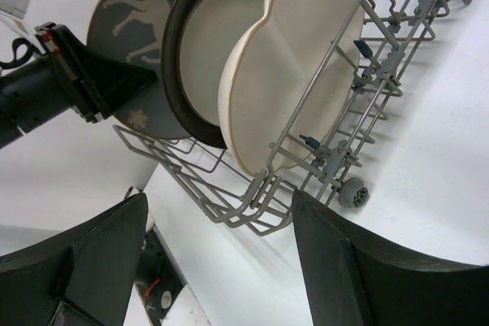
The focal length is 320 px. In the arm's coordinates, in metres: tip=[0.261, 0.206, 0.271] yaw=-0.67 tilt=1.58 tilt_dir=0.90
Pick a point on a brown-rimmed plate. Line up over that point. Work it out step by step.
Brown-rimmed plate: pixel (205, 49)
Going straight down, the gripper lands at: (427, 303)
Offset right in the picture ~ -0.065 m
Offset up in the picture ~ 0.241 m
Picture right, in the arm's axes = (cos(yaw), sin(yaw)) = (cos(-0.67), sin(-0.67)) = (0.784, -0.621)
Picture up, in the arm's axes = (-sin(yaw), cos(yaw)) = (0.621, 0.784)
Move = offset right * picture right + offset up * picture up = -0.065 * (0.784, -0.621) + 0.241 * (0.621, 0.784) = (0.099, 0.229) m
New position = tip + move = (0.261, 0.206) + (0.099, 0.229) = (0.360, 0.435) m
Length of the move = sqrt(0.099**2 + 0.229**2) = 0.249 m
Lined up before the move (within 0.02 m)? 0.249 >= 0.02, so no
